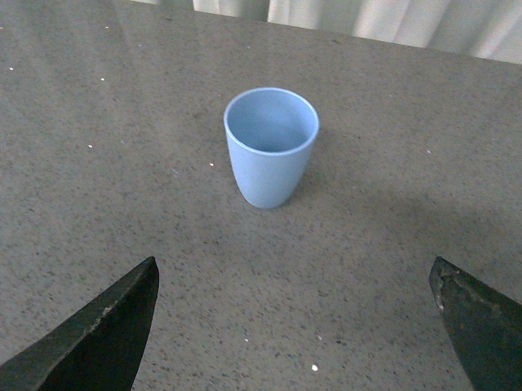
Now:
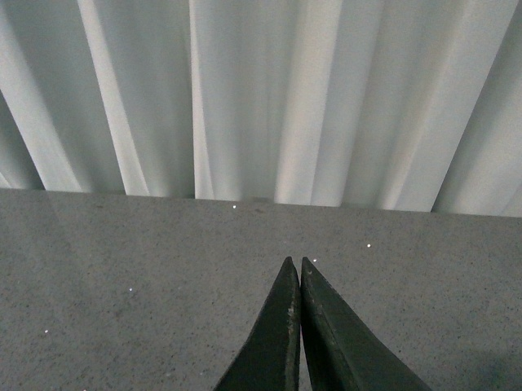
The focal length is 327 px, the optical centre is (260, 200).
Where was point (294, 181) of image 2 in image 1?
[383, 8]
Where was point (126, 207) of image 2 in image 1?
[196, 22]
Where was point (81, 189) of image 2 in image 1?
[149, 0]
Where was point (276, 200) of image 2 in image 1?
[356, 33]
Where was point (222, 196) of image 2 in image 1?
[296, 22]
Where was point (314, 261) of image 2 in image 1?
[390, 96]
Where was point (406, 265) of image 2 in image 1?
[489, 114]
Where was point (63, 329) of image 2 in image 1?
[148, 121]
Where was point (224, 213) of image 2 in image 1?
[298, 40]
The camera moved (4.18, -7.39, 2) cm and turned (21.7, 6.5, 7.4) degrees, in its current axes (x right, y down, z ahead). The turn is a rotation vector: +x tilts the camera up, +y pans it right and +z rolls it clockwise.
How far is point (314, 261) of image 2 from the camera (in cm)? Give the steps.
Match in image 1: (390, 96)
Lens distortion: small
With the camera's turn undone = (390, 96) rotated by (-21.7, -6.5, -7.4) degrees = (338, 212)
Shift in y = 212 - 261 = -49 px
Pixels from centre = 212 - 200 = 12 px
Depth = (focal length * move down - pixels from centre * move ahead) / shift = (327 * (-7.39) - 12 * 2) / (-49) = (-2416.53 - 24) / (-49) = -2440.53 / (-49) = 49.8 cm
